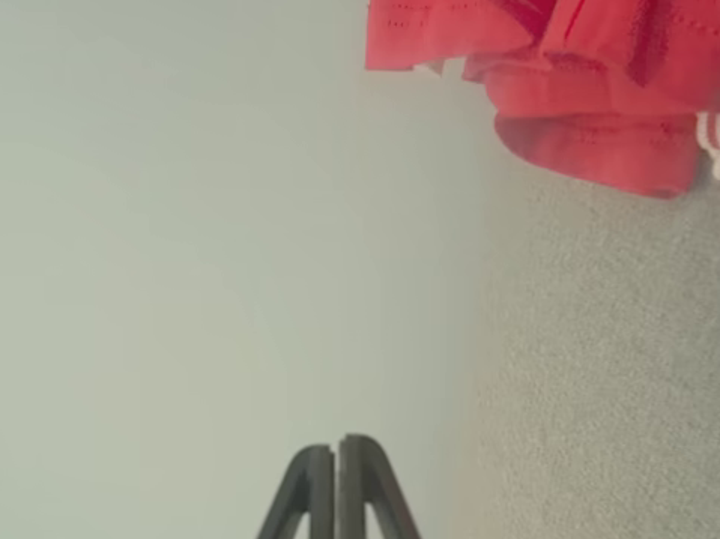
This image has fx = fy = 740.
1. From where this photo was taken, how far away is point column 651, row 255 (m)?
0.246 metres.
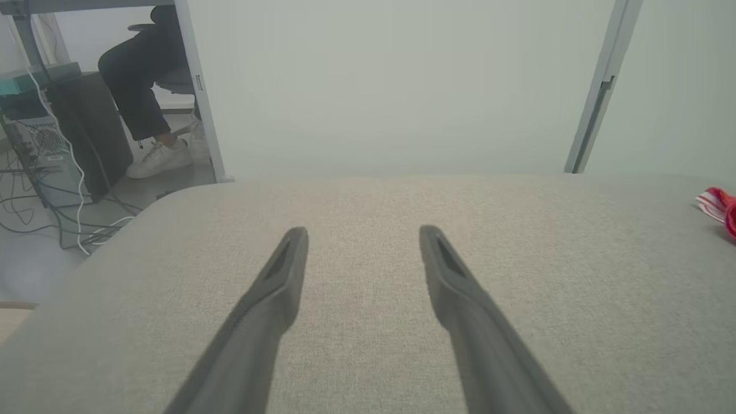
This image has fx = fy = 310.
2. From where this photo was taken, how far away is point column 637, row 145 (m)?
0.891 metres.
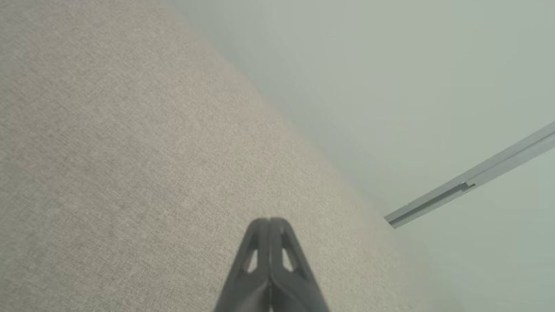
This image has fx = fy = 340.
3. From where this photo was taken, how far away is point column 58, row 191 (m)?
0.184 metres.
